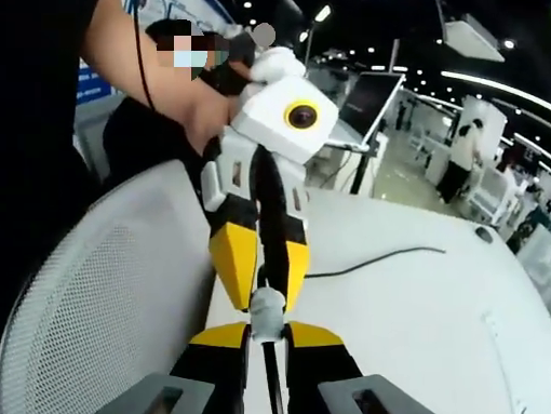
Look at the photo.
how far away is the point at (188,262) from the camera in this shot
In m, please.
Answer:
Depth: 0.312 m.
Okay, the point at (131,361) versus the point at (420,69): which one's closer to the camera?
Answer:
The point at (131,361) is in front.
The point at (422,296) closer than the point at (341,212)?
Answer:
Yep
how far the point at (188,262) from the point at (420,69)
In m, please.
Answer:
Looks like 5.774 m.
camera to the point at (131,241) longer than camera to the point at (364,315)?
Answer:
Nope
